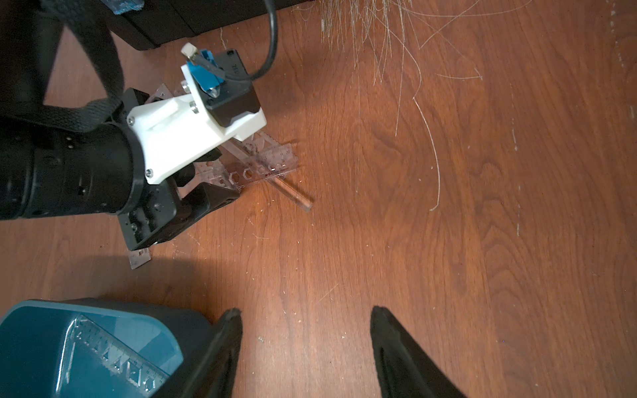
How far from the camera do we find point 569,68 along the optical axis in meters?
0.22

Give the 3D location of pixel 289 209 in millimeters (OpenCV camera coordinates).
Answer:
(-24, 13, 251)

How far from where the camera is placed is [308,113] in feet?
0.87

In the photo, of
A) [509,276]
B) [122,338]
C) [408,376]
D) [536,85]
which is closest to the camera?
[408,376]

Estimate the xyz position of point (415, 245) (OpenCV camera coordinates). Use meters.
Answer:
(0.103, 0.044, 0.218)

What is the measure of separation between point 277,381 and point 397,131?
27.1 cm

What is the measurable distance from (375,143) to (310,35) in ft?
0.52

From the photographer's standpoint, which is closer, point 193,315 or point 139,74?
point 193,315

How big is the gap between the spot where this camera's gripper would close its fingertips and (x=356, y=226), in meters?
0.15

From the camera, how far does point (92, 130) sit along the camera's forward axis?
0.459 ft

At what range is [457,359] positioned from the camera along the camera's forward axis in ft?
0.64

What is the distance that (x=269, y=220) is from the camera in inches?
9.98

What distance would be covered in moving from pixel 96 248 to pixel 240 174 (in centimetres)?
22.4

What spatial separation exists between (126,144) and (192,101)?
0.186ft

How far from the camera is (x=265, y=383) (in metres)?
0.23

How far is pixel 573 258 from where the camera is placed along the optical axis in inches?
7.53

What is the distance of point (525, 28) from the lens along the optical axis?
0.23 m

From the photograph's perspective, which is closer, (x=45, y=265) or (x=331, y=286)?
(x=331, y=286)

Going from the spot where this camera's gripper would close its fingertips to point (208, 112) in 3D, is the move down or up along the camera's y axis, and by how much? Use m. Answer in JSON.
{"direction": "up", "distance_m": 0.100}

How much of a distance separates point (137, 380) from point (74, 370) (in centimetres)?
9.5

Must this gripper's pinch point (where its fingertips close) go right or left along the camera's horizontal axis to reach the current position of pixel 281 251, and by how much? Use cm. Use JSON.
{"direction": "left", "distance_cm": 3.3}

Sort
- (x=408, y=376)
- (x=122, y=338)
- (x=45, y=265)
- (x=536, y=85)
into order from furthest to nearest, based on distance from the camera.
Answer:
(x=45, y=265) → (x=122, y=338) → (x=536, y=85) → (x=408, y=376)

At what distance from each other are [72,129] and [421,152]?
273 mm

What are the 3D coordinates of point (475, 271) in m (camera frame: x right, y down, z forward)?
(0.152, 0.064, 0.204)

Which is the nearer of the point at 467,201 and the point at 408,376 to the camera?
the point at 408,376

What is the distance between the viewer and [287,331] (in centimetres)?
23.0

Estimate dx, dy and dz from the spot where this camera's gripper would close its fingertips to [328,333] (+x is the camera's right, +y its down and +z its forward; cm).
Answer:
(1.8, 7.6, 12.6)
